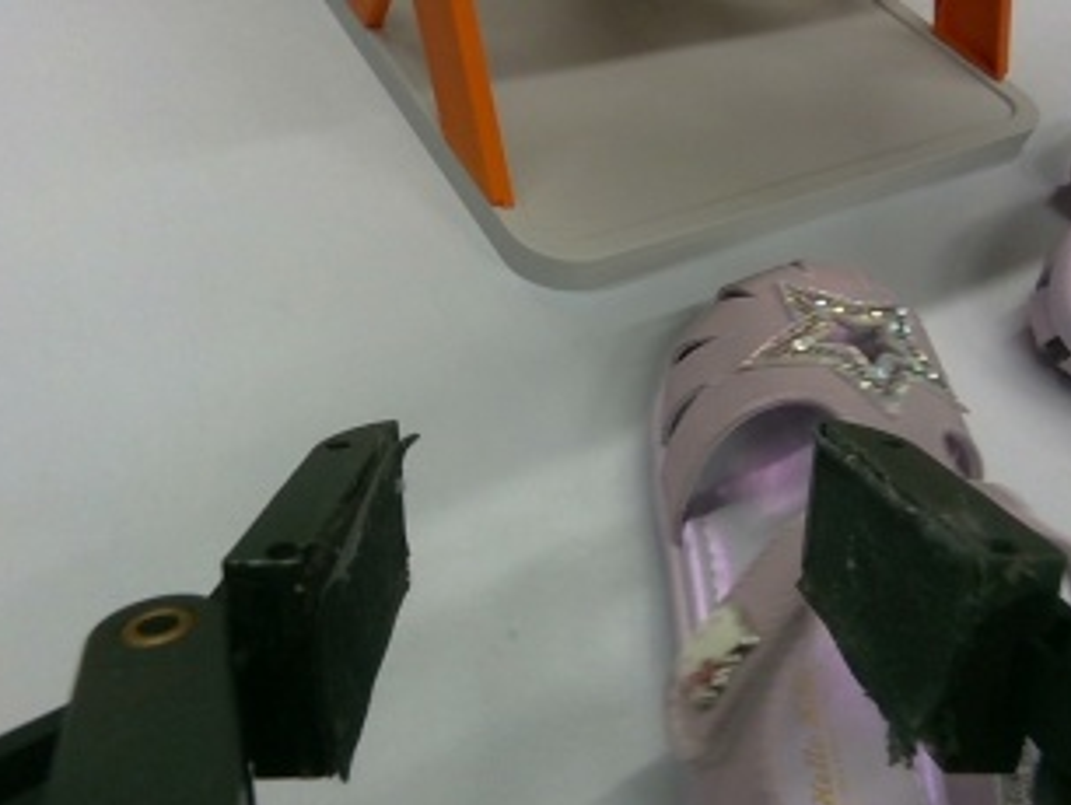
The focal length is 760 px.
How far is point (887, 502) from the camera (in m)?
0.08
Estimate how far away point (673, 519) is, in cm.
17.8
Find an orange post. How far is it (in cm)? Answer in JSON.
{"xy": [978, 36], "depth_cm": 31.7}
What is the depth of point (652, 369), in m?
0.22
